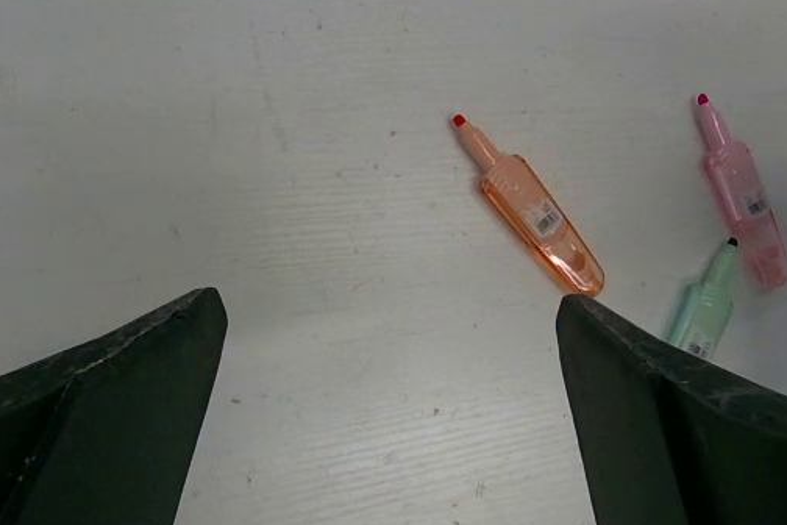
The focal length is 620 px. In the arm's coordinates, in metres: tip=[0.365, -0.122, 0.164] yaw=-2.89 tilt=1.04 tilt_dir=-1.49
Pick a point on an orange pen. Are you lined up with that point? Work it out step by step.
Orange pen: at (539, 208)
Where the gripper would land if lowered vertically: (315, 313)
Offset right in the picture ≈ 0.108 m
Offset up in the picture ≈ 0.052 m
Picture right, in the arm's axes = (cos(yaw), sin(yaw)) = (cos(-2.89), sin(-2.89)) = (-0.969, -0.249)
Picture up, in the arm's axes = (-sin(yaw), cos(yaw)) = (0.249, -0.969)
Move = offset right × picture right + offset up × picture up = 0.108 × (-0.969, -0.249) + 0.052 × (0.249, -0.969) = (-0.092, -0.077) m
Target = tip + move = (0.365, -0.122) + (-0.092, -0.077) = (0.273, -0.199) m
Length of the move = √((-0.092)² + (-0.077)²) = 0.120 m
Lined up (within 0.02 m)? 0.120 ≥ 0.02, so no
